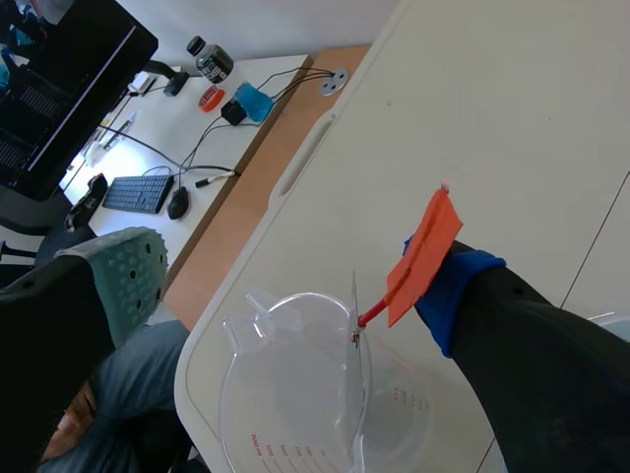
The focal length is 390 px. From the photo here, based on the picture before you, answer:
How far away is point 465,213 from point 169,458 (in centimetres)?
117.0

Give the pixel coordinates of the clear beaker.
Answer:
(285, 394)

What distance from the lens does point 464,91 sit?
0.326m

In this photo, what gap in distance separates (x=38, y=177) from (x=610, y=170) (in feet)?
4.313

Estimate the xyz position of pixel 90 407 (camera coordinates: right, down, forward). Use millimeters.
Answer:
(-623, 468, 1027)

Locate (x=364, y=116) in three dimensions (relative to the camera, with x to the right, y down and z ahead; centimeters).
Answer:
(4.4, -11.7, 38.5)

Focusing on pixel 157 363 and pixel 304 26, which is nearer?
pixel 304 26

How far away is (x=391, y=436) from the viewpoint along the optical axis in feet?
0.769

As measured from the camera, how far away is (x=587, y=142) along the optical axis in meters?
0.248

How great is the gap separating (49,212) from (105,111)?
172.7 cm

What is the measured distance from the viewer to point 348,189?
35.3cm

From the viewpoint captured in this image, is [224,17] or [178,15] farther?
[178,15]

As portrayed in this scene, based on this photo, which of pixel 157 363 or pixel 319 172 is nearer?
pixel 319 172

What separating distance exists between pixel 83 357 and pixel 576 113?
309 mm

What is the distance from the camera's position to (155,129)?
4.379 feet

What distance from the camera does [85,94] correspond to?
1.106 m

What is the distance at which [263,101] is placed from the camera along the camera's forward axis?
91.7cm

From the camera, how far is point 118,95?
3.800 ft
